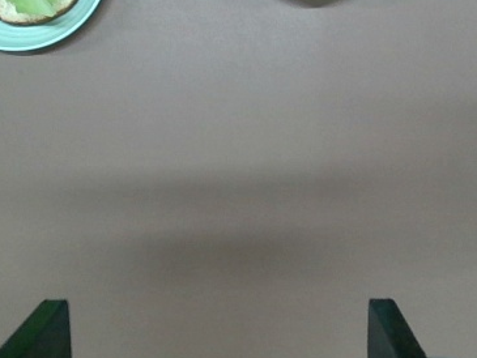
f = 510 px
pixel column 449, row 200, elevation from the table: 0.0 centimeters.
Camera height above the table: 55.0 centimeters.
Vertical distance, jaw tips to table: 39.3 centimeters.
